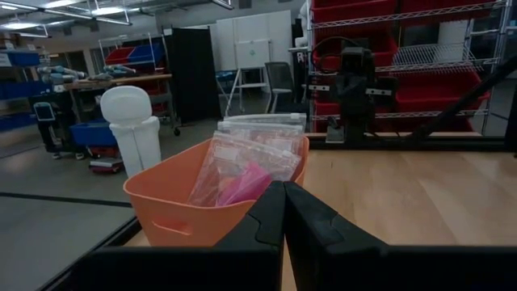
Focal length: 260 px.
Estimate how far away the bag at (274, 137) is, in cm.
49.0
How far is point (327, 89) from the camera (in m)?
0.58
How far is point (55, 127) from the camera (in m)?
3.41
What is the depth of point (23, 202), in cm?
237.0
